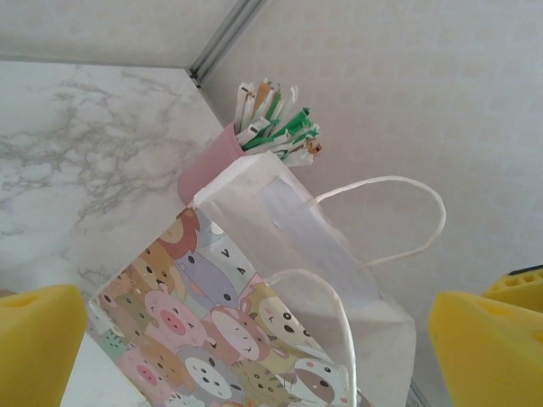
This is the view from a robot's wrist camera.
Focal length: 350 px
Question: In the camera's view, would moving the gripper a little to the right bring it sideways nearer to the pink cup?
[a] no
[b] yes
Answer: [a] no

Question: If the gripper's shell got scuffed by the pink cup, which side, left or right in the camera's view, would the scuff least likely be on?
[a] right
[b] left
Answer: [a] right

